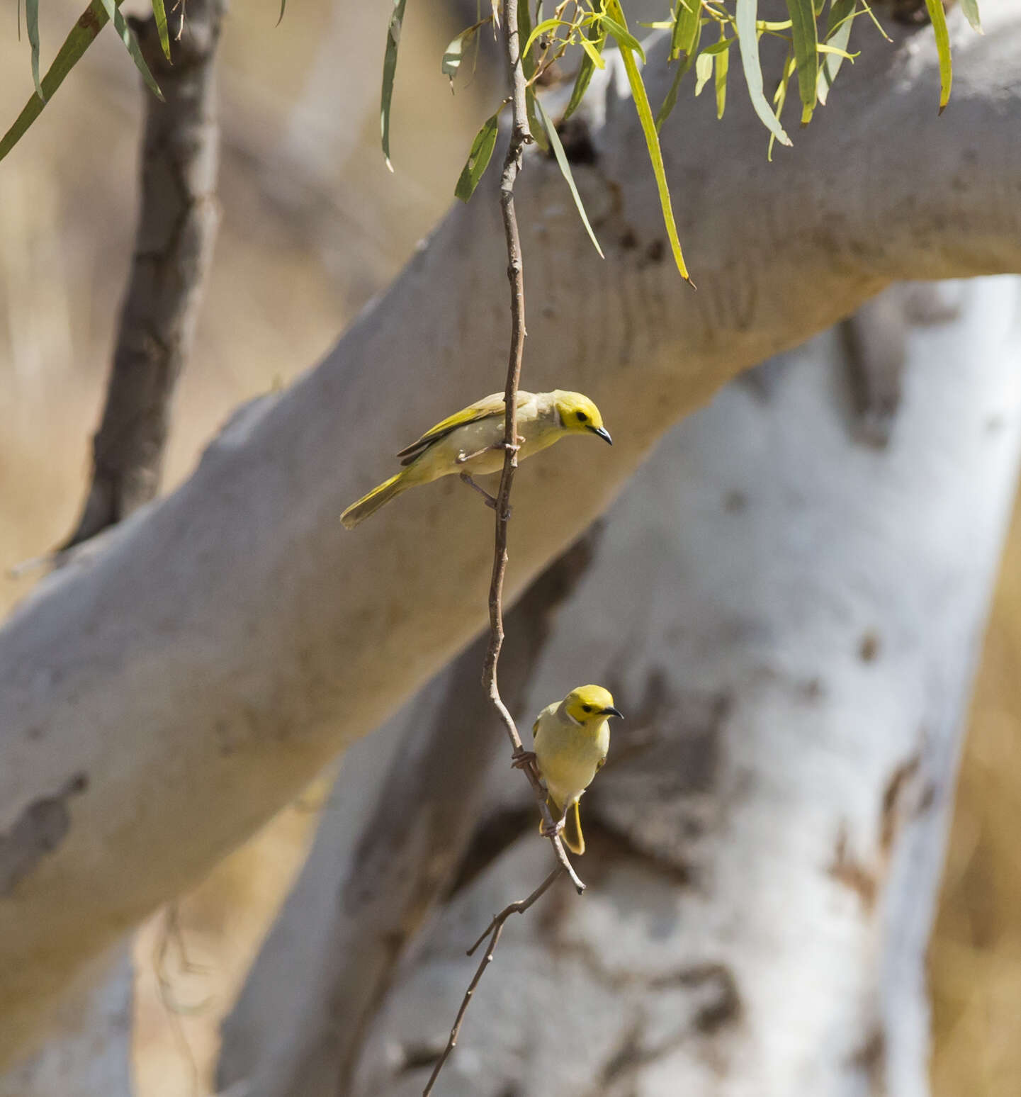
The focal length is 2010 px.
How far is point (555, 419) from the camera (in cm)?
103.6
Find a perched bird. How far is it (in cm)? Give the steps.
Position in the image: (482, 443)
Edges: (340, 516), (588, 400)
Apparent size = √((588 - 340)² + (516 - 400)²) = 274 px
Actual size ≈ 14.5 cm
Distance = focal length × actual size / apparent size = 2010 × 14.5 / 274 = 106.4 cm
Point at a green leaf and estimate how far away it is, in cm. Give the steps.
Position in the image: (566, 172)
Edges: (536, 99), (601, 258)
Apparent size = √((601 - 536)² + (258 - 99)²) = 172 px
Actual size ≈ 8.8 cm
Distance = focal length × actual size / apparent size = 2010 × 8.8 / 172 = 102.8 cm
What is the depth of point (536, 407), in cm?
104.1
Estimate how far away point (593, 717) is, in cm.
101.7
